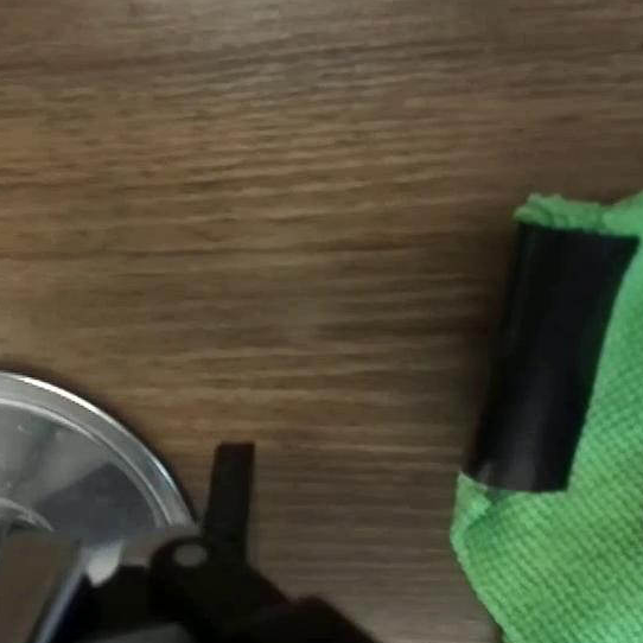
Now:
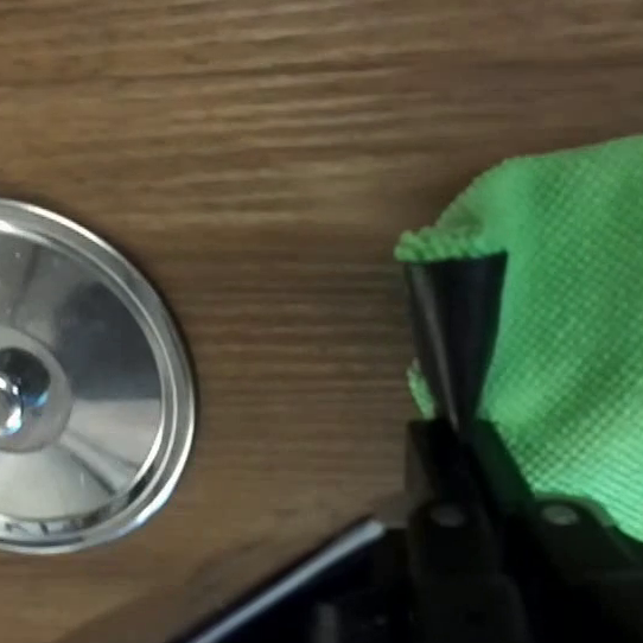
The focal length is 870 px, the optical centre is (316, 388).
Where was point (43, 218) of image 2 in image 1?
[51, 394]
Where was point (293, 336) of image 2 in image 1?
[310, 514]
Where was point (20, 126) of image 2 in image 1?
[25, 298]
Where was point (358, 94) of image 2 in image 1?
[381, 274]
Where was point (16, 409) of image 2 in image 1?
hidden
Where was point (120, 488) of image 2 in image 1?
out of view
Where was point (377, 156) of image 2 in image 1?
[400, 336]
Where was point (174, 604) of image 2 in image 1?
on the gripper
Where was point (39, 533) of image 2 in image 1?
out of view
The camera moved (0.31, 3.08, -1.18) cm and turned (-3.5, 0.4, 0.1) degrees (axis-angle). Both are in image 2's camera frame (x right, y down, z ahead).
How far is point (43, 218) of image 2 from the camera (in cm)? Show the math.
Same point in image 1: (51, 394)
Lens distortion: small
Corrected for the turn = (51, 394) rotated by (3.5, -0.4, -0.1) degrees = (44, 341)
Shift in y = 341 - 218 = 123 px
Pixels from centre = 341 - 388 = -47 px
Depth = (focal length · move down - pixels from centre · move ahead) / shift = (870 · 3.08 - (-47) · (-1.18)) / 123 = (2679.6 - 55.46) / 123 = 2624.14 / 123 = 21.3 cm
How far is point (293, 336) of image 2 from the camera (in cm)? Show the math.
Same point in image 1: (310, 514)
Lens distortion: small
Corrected for the turn = (310, 514) rotated by (3.5, -0.4, -0.1) degrees = (304, 460)
Shift in y = 460 - 336 = 124 px
Pixels from centre = 460 - 388 = 72 px
Depth = (focal length · move down - pixels from centre · move ahead) / shift = (870 · 3.08 - 72 · (-1.18)) / 124 = (2679.6 - (-84.96)) / 124 = 2764.56 / 124 = 22.3 cm
